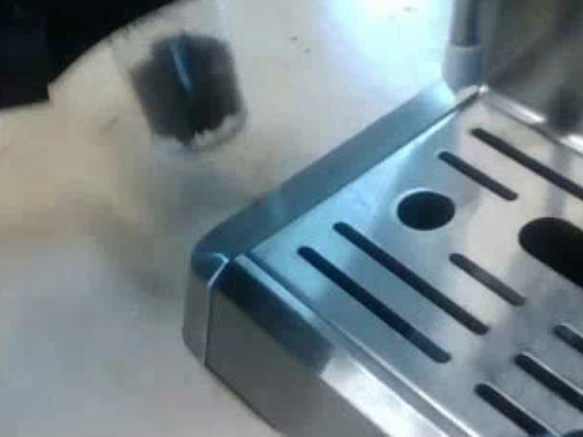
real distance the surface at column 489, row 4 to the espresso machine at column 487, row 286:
9.2 cm
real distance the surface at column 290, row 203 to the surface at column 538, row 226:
8.2 cm
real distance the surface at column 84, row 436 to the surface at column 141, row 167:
14.2 cm
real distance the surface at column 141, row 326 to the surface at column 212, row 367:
4.5 cm
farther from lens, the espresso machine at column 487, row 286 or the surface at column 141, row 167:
The surface at column 141, row 167
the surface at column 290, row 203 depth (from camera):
40.0 cm
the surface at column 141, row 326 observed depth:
43.7 cm
